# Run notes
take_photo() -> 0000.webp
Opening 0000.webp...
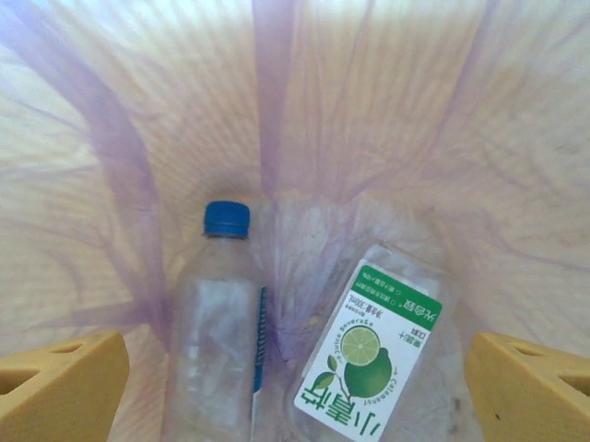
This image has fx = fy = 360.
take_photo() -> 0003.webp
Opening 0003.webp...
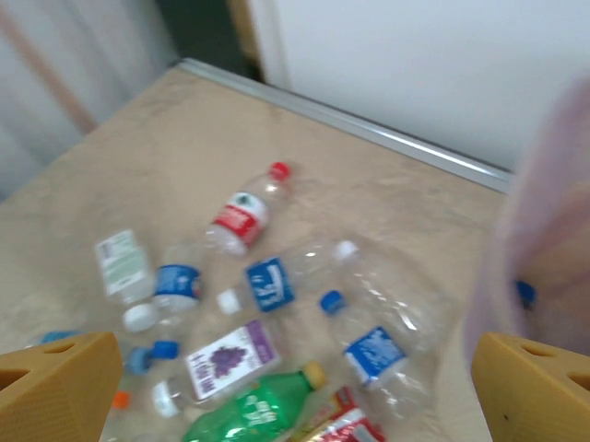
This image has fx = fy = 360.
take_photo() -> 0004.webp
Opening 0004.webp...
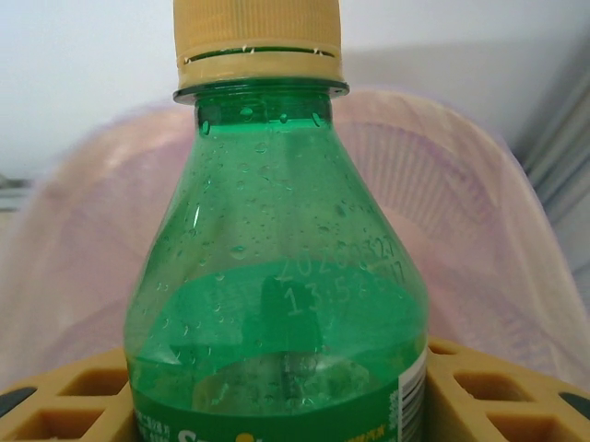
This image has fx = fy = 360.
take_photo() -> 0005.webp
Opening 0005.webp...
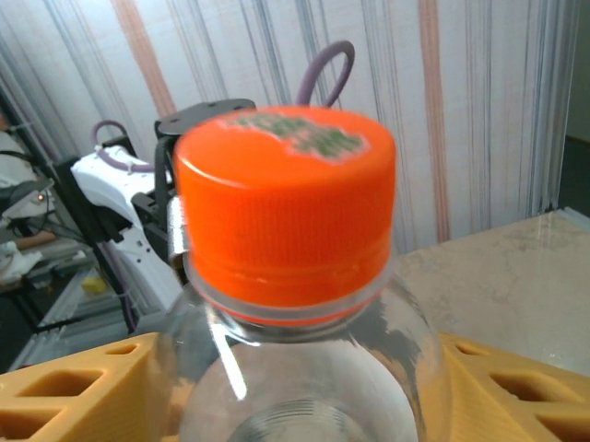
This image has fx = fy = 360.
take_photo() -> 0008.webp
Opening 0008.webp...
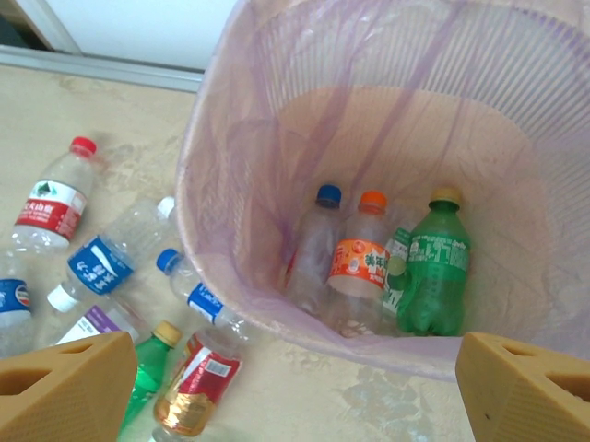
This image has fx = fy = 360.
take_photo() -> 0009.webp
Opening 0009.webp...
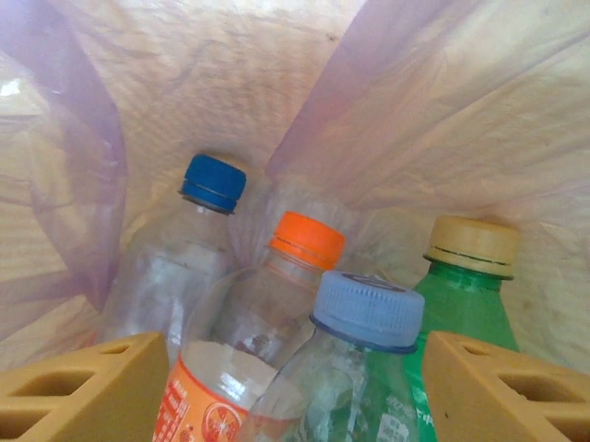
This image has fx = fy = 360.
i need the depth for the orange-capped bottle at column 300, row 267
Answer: 15.1 cm
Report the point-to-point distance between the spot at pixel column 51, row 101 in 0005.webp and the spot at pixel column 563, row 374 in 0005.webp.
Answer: 82.5 cm
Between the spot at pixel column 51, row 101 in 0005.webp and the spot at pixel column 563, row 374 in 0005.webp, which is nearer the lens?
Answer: the spot at pixel column 563, row 374 in 0005.webp
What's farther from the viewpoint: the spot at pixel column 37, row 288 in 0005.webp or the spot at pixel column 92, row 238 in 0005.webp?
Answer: the spot at pixel column 37, row 288 in 0005.webp
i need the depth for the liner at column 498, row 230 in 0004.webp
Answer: 17.6 cm
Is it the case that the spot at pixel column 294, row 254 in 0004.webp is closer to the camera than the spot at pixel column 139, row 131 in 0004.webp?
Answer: yes
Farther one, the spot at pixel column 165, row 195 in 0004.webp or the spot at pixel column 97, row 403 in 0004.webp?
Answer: the spot at pixel column 165, row 195 in 0004.webp
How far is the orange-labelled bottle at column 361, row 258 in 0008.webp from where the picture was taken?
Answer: 36.3 cm
